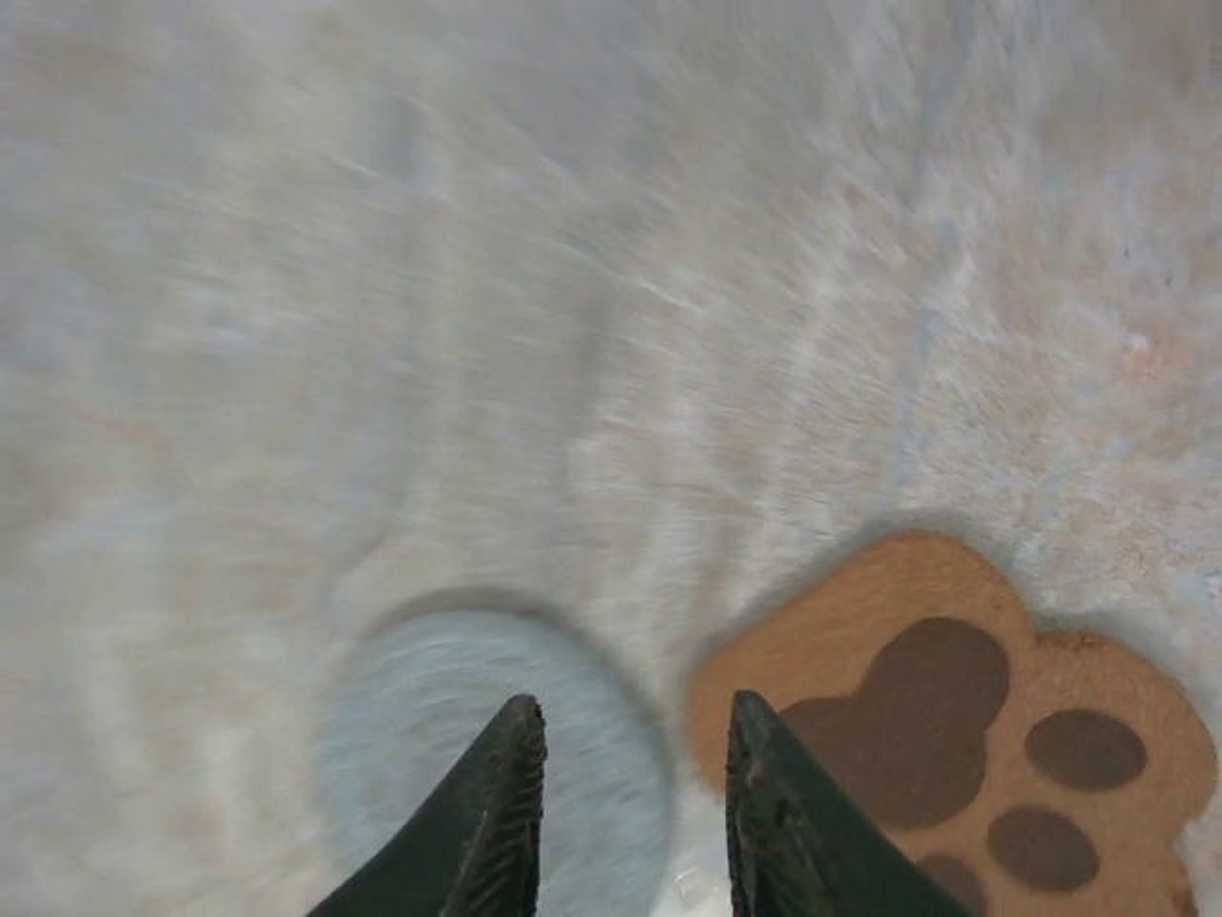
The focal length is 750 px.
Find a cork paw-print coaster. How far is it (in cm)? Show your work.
Position in the image: (1037, 768)
Edge pixels: (756, 625), (1180, 832)
Size in pixels = sqrt((1180 - 756)**2 + (832 - 625)**2) = 472 px
Actual size ~ 10.7 cm
Depth = focal length * actual size / size in pixels = 750 * 10.7 / 472 = 17.0 cm
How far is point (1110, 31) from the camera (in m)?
0.17
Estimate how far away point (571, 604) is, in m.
0.21
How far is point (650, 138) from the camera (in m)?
0.19
